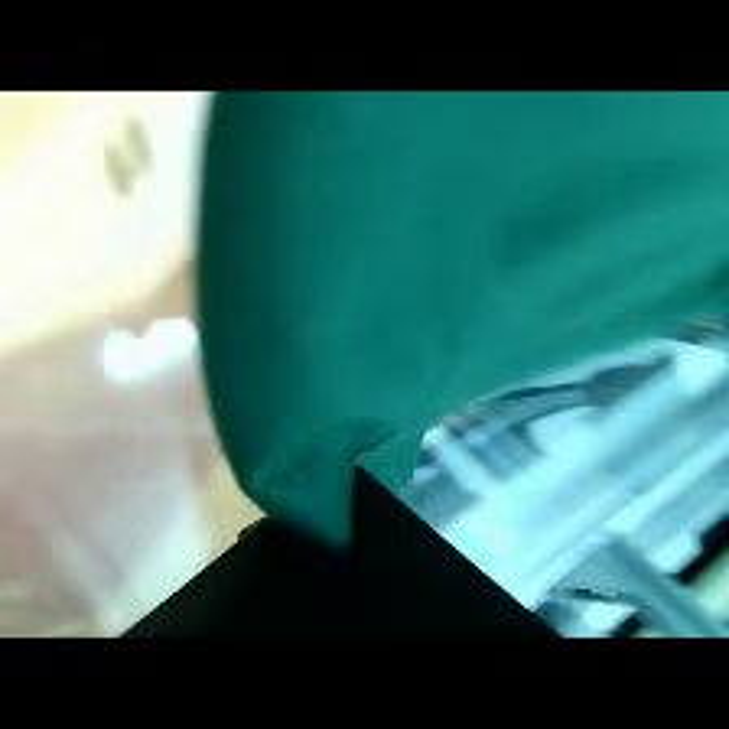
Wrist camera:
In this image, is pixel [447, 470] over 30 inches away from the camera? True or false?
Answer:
false
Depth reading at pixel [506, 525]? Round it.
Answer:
The depth of pixel [506, 525] is 14 inches.
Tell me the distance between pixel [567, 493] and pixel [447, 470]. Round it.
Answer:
A straight line from pixel [567, 493] to pixel [447, 470] would be 4 inches long.
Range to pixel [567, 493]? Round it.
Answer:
The photo places pixel [567, 493] at a depth of 15 inches.
